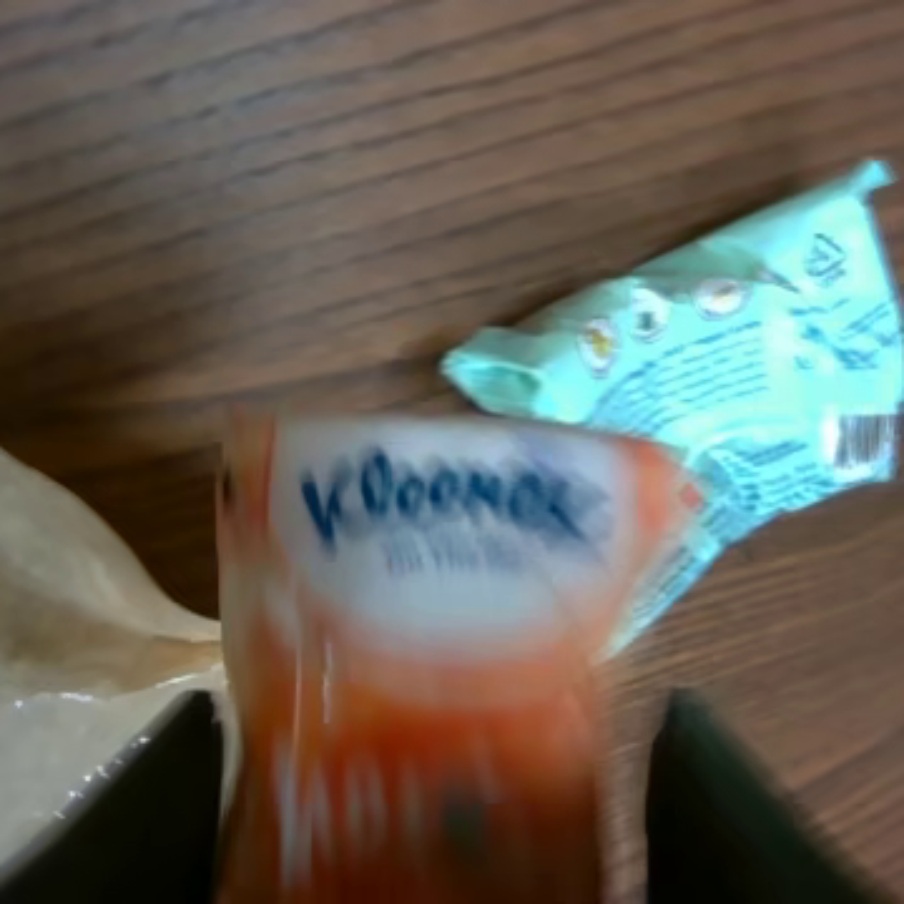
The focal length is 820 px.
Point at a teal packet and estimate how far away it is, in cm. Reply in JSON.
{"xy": [729, 352], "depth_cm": 17.9}
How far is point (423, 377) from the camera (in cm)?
18.9
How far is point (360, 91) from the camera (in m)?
0.171
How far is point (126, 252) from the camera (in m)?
0.165
